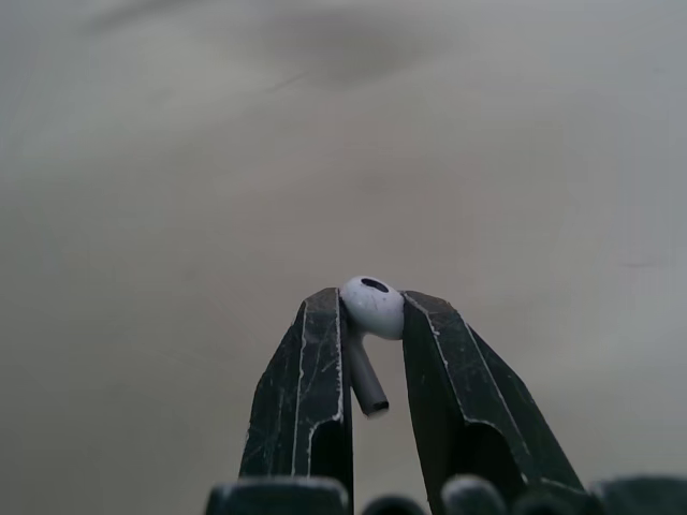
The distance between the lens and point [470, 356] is 7 centimeters.
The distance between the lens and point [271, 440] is 6 centimeters.
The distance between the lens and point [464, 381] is 6 centimeters.
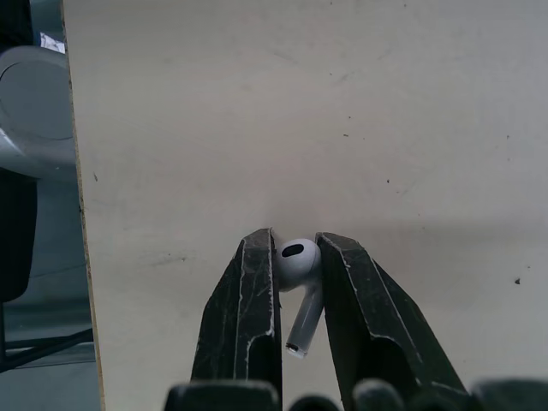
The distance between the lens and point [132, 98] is 10 centimeters.
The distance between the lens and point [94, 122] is 10 centimeters.
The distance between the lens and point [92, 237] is 10 centimeters.
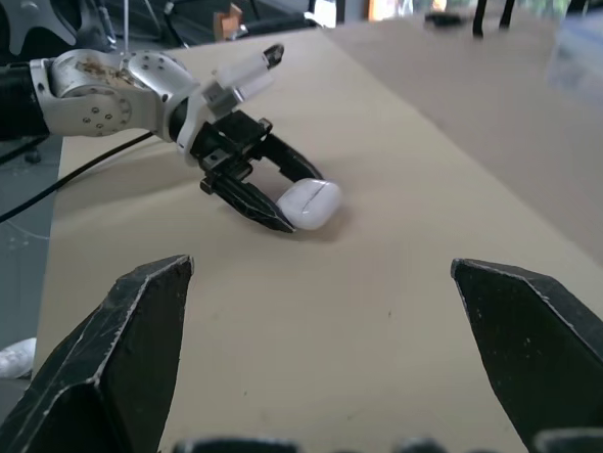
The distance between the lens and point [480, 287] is 9 centimeters.
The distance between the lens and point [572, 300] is 7 centimeters.
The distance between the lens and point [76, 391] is 6 centimeters.
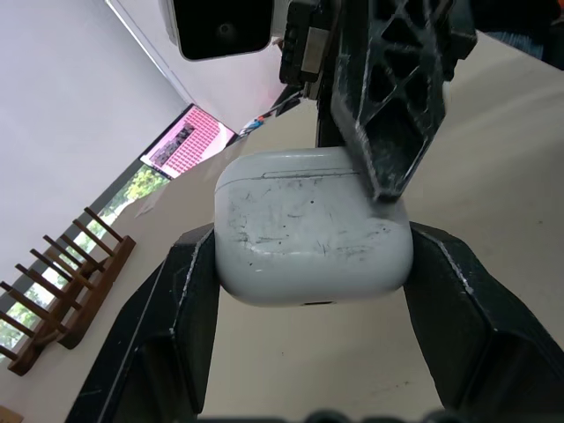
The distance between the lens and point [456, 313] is 7 centimeters.
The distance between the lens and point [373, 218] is 8 centimeters.
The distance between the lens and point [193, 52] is 14 centimeters.
